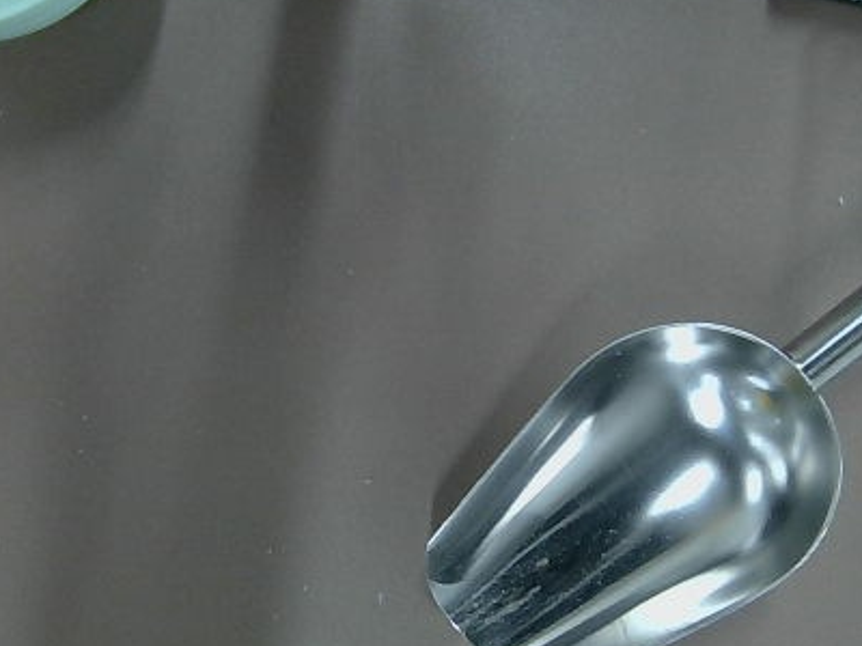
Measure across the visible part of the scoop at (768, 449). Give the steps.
Real size ~ 8.1 cm
Edges: (702, 324), (818, 542)
Apparent size = sqrt((818 - 702)**2 + (542 - 324)**2) = 247 px
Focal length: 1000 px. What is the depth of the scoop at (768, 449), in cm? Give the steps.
Depth = focal length * real size / apparent size = 1000 * 8.1 / 247 = 32.8 cm
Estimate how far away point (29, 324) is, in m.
0.362
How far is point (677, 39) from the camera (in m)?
0.368
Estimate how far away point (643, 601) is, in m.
0.344
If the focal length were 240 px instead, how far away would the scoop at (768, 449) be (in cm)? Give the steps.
Depth = focal length * real size / apparent size = 240 * 8.1 / 247 = 7.9 cm
